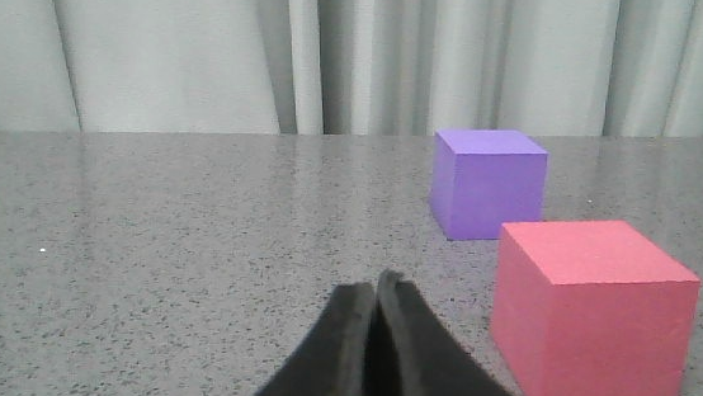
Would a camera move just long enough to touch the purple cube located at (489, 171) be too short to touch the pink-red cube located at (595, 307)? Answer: no
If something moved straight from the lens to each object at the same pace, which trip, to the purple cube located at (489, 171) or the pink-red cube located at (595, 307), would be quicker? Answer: the pink-red cube
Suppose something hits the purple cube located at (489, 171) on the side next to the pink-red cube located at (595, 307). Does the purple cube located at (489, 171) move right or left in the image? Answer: left
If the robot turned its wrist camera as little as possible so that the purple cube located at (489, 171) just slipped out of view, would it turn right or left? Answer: left
